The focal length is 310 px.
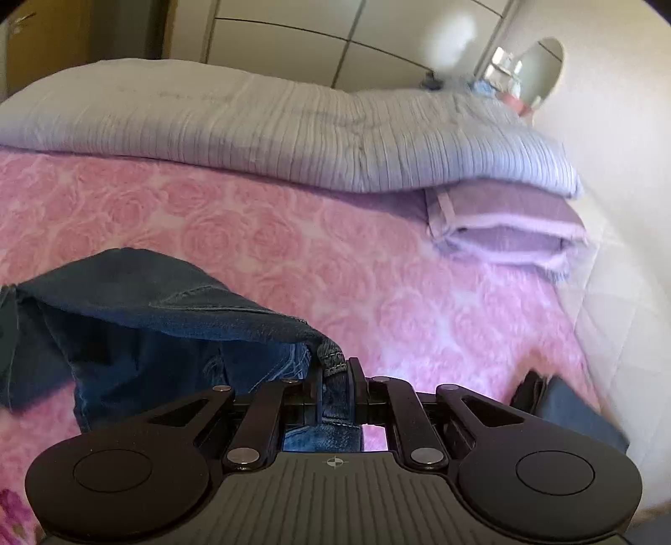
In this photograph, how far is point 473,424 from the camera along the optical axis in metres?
0.066

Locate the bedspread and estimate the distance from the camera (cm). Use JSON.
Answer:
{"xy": [335, 235], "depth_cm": 54.1}

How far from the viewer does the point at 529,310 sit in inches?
23.17

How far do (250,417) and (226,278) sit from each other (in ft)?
1.224

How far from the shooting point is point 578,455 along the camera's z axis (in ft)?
0.152

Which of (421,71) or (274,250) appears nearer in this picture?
(274,250)

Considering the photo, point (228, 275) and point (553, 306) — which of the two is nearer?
point (228, 275)

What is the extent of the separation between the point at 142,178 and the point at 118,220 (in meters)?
0.126

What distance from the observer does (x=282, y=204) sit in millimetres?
551

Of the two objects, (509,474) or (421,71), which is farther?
(421,71)

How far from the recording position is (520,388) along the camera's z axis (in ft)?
1.375

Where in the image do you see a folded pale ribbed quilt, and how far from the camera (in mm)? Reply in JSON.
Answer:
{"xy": [272, 130], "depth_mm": 566}

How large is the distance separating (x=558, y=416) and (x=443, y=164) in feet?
1.752

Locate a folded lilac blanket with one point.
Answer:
(508, 227)

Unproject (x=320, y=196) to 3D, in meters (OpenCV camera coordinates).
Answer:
(-0.038, -0.188, 0.602)

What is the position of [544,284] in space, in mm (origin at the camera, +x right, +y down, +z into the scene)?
(531, -18, 681)

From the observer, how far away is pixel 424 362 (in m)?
0.426

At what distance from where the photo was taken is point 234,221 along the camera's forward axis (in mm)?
490

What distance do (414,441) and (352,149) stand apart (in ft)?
2.106

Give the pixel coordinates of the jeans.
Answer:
[159,318]

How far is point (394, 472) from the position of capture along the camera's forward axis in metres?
0.053
